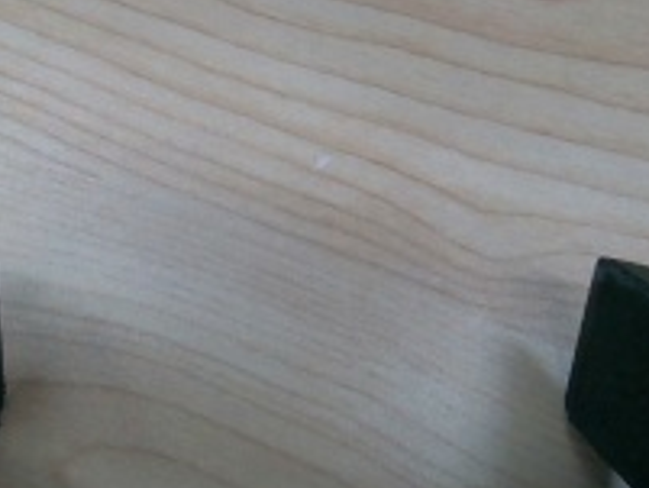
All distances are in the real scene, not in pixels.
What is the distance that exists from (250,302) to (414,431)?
1.18 inches

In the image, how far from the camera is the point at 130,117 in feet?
0.39

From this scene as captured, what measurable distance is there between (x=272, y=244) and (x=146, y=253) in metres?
0.02

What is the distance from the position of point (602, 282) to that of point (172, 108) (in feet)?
0.24

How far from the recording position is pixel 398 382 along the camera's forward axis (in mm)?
103

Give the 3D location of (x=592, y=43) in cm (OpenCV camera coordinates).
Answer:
(4.9, -3.7, 14.2)

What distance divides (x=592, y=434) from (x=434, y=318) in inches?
1.02

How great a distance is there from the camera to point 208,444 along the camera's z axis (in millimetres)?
95

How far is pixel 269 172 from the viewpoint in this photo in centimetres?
11.8

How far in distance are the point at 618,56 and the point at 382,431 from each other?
0.09 metres

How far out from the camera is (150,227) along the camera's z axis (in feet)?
0.36

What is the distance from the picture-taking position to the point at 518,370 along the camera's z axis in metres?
0.11

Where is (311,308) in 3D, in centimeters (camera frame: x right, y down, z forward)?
(-0.2, 1.0, 10.7)

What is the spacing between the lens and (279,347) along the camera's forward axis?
10.3cm

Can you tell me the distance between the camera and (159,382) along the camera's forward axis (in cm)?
9.8

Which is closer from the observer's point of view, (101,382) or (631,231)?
(101,382)

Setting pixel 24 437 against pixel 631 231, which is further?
pixel 631 231

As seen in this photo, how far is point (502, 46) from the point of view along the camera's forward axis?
13.9 centimetres

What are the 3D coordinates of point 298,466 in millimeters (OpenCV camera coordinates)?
(-4, 30, 95)

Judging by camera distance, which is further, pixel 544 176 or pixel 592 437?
pixel 544 176

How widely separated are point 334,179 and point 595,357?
4.9 cm
